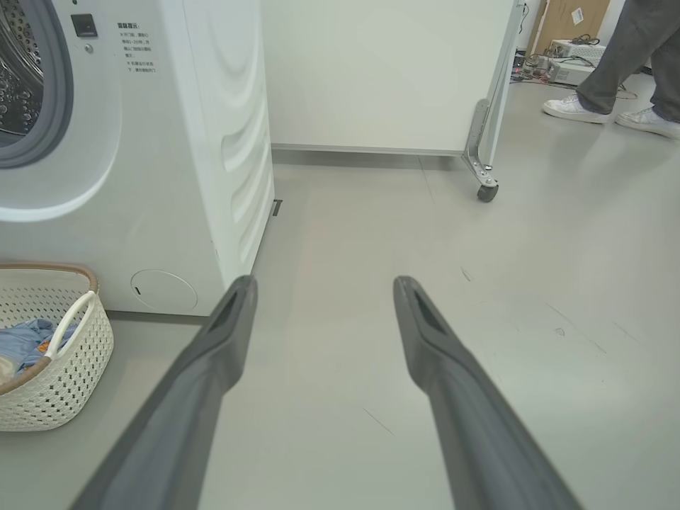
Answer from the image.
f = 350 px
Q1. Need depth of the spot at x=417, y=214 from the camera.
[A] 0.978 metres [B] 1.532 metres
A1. A

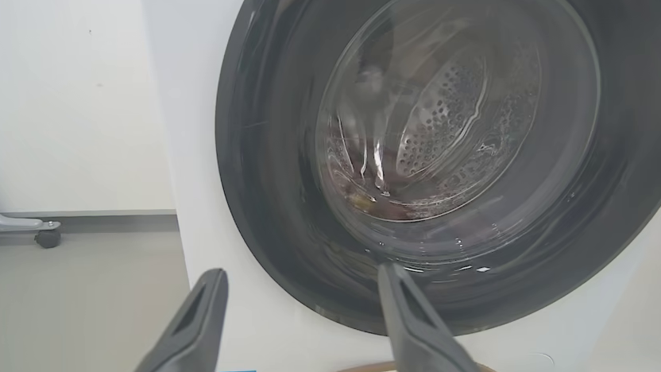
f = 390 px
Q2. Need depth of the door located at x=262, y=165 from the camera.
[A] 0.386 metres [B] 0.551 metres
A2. A

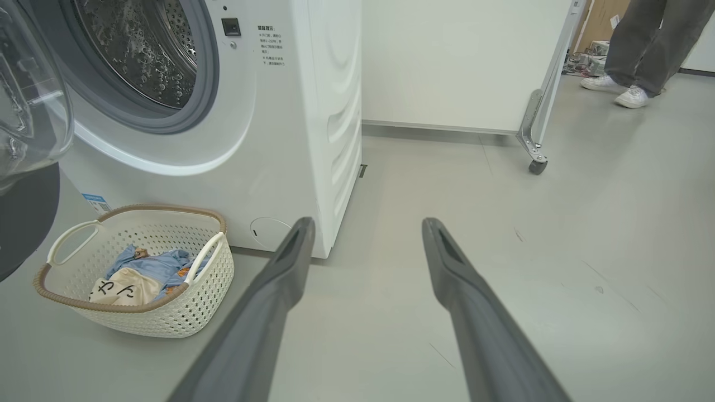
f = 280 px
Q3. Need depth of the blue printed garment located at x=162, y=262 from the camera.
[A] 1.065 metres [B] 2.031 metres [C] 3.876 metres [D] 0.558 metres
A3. D

